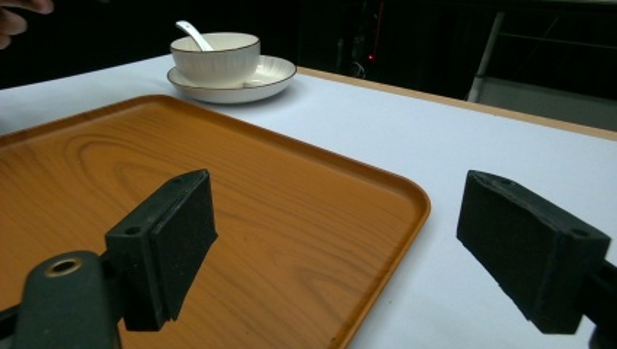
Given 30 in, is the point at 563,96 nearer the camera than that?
No
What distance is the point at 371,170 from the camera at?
26.4 cm
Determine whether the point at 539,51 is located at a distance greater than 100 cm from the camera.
Yes
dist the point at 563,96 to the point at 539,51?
32.2 cm
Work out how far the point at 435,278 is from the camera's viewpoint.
19.2 cm
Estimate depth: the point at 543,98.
143.6 cm
